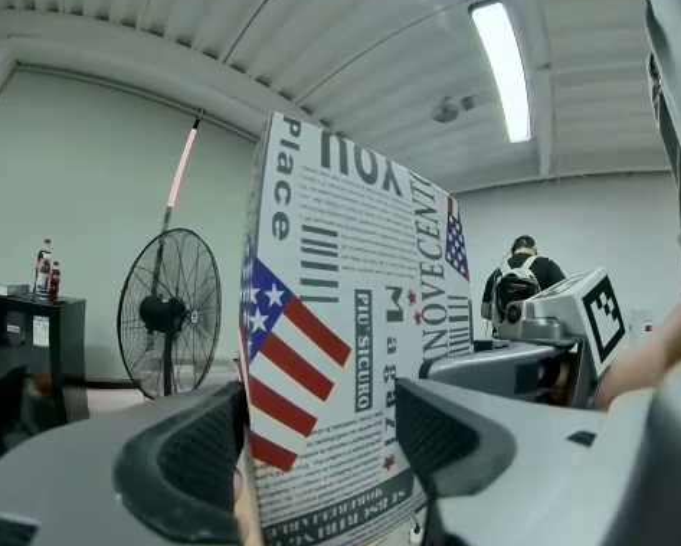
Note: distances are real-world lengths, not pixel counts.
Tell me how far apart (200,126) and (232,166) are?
0.416 metres

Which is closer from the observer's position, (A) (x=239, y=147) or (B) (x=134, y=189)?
(B) (x=134, y=189)

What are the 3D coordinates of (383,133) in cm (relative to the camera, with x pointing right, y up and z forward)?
(44.7, 137.9, 192.9)

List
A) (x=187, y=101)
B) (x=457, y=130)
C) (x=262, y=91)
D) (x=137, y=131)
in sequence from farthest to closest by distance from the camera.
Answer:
1. (x=457, y=130)
2. (x=262, y=91)
3. (x=187, y=101)
4. (x=137, y=131)

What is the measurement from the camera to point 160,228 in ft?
3.747

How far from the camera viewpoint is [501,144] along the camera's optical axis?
1734mm

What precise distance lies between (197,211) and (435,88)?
202.7cm

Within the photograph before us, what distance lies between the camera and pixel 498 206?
7.062 ft

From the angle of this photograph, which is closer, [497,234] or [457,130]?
[457,130]

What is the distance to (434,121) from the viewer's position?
5.488 ft

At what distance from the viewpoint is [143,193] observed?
103.8 cm

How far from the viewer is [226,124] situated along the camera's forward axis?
1405mm

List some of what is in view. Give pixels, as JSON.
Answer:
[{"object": "book", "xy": [347, 330]}]

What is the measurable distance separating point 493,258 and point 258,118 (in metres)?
2.657

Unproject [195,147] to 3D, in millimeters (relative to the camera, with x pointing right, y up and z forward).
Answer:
(-1063, 949, 1274)

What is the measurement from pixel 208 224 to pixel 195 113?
0.903m

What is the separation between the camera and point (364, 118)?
1761 mm

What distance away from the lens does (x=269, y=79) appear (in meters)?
1.329
